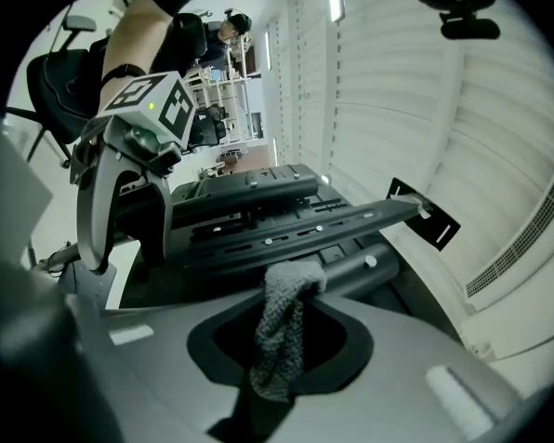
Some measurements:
I'd like to know which is nearer the camera: the spot at (319, 166) or the spot at (203, 251). The spot at (203, 251).
How far away from the viewer does the spot at (212, 197) sit in feet? ~0.9ft.
Report the depth value at the spot at (404, 248). I need it in feet. ~4.2ft.
